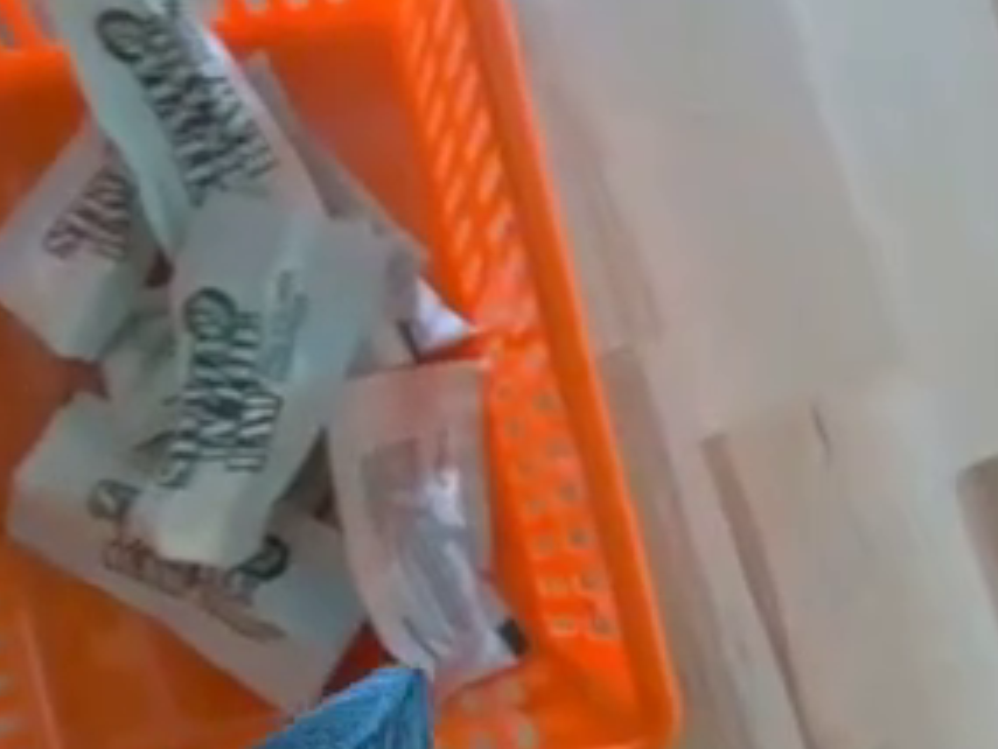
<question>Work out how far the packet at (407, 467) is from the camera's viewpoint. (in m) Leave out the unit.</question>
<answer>0.196</answer>
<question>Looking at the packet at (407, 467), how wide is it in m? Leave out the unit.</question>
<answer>0.025</answer>
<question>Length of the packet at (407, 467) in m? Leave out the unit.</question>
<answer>0.056</answer>
